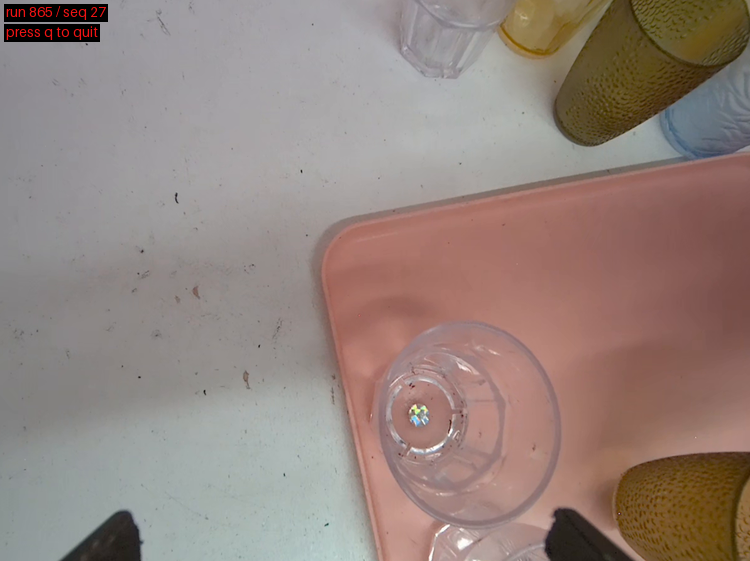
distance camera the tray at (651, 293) 0.307 meters
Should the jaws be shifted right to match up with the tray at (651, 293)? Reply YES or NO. YES
